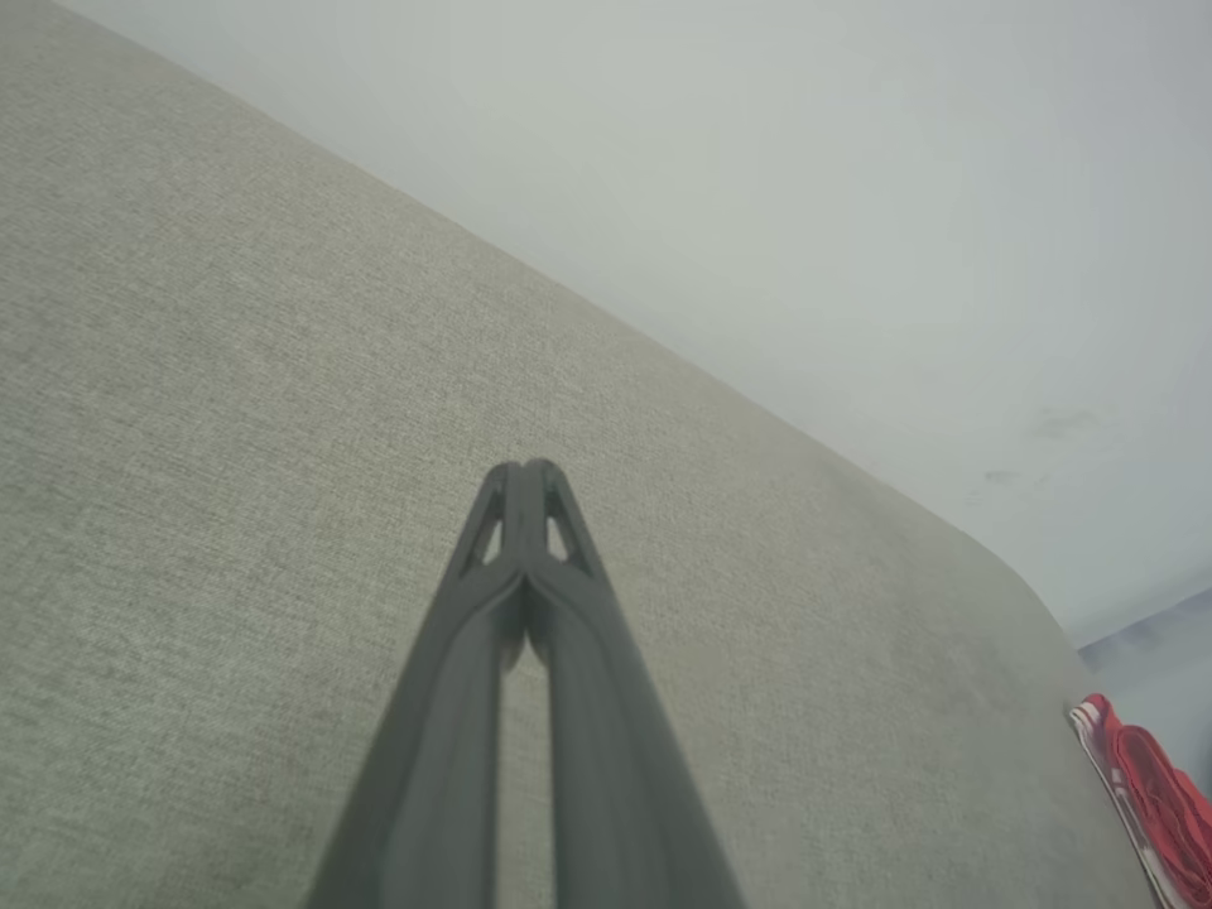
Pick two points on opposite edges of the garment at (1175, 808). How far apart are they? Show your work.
Real size ≈ 5.3 cm
Edge pixels: (1131, 839), (1200, 792)
Apparent size = √((1200 − 1131)² + (839 − 792)²) = 83 px
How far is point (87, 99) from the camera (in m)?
0.299
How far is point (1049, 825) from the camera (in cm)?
33.5
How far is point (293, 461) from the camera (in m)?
0.216
